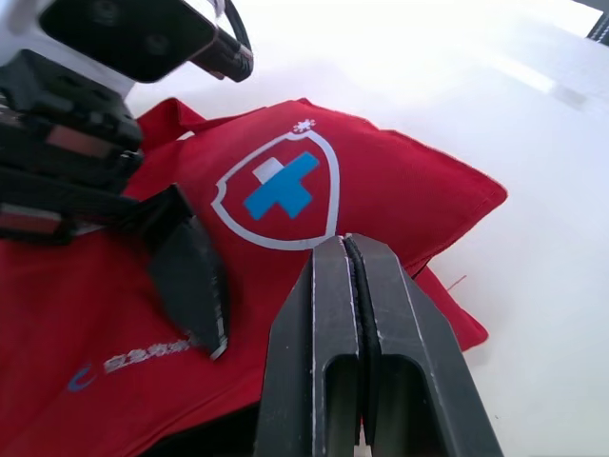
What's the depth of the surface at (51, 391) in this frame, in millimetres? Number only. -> 131
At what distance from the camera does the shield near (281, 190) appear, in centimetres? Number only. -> 14.6
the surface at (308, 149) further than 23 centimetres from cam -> No
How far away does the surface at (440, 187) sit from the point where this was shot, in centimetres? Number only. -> 12.2
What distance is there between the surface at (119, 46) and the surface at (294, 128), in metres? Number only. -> 0.072
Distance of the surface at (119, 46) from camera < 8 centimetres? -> No
